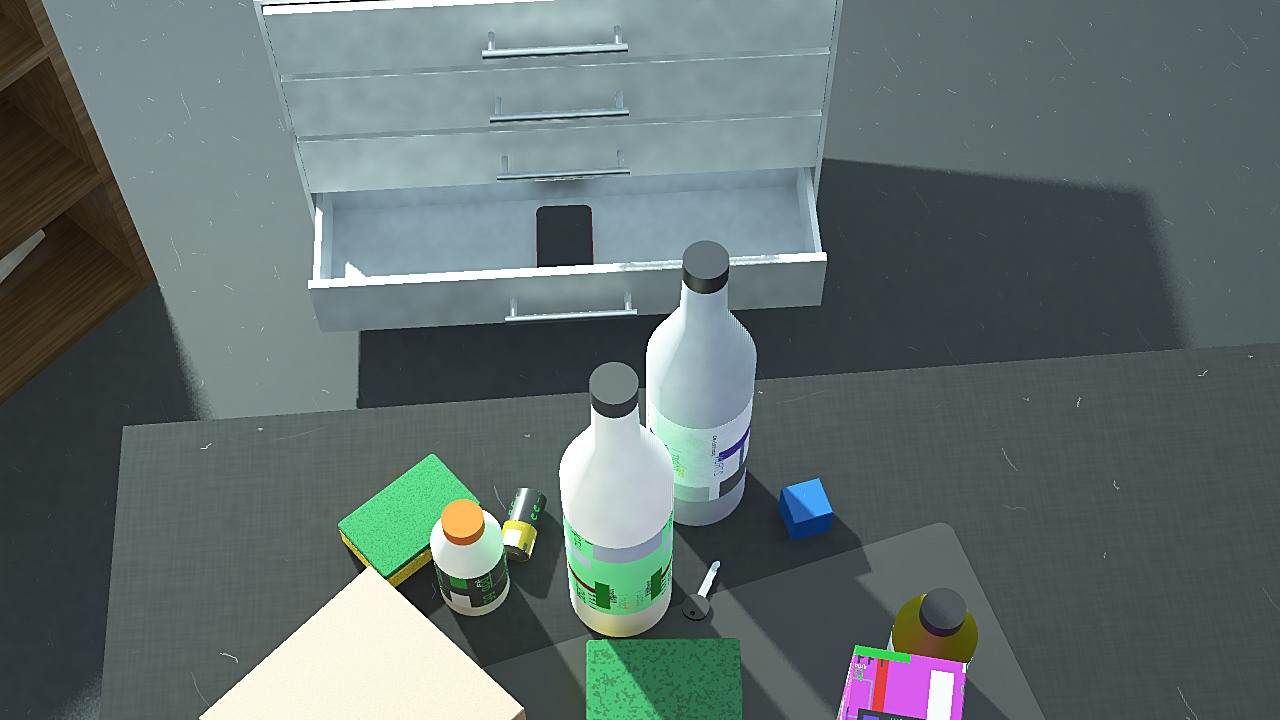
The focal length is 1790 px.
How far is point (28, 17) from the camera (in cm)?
197.3
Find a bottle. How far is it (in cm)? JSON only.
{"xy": [470, 558], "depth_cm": 126.1}
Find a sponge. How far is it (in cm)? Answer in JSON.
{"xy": [403, 520], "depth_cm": 134.3}
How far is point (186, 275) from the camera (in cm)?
242.1
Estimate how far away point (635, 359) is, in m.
2.347
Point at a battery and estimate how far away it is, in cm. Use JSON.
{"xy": [522, 523], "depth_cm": 134.2}
